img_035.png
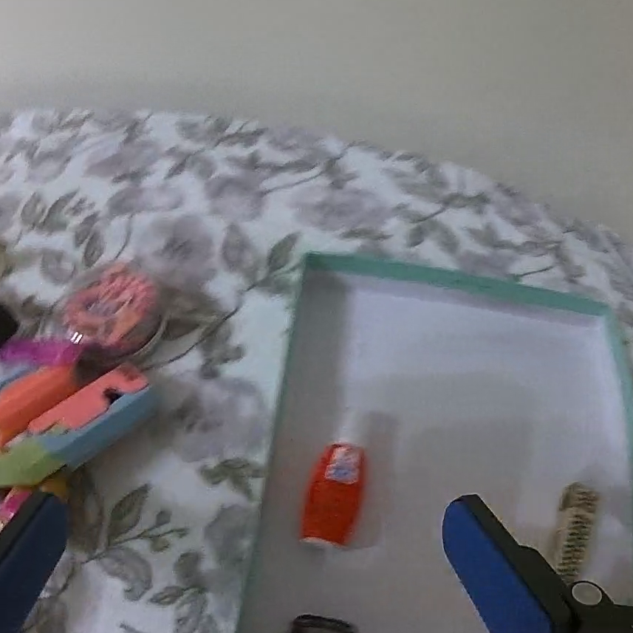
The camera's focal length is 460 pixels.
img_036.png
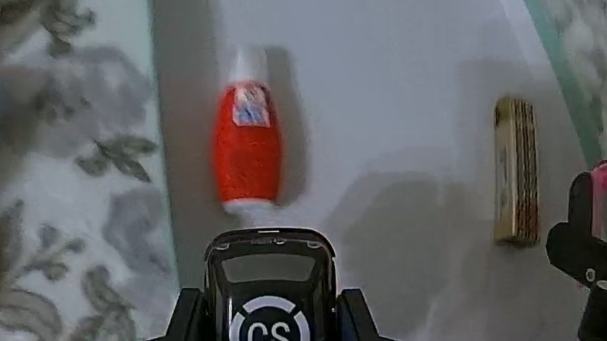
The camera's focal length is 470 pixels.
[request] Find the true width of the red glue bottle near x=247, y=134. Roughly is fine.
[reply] About 1 inch
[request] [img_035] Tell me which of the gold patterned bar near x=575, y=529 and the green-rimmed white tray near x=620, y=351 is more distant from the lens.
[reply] The green-rimmed white tray
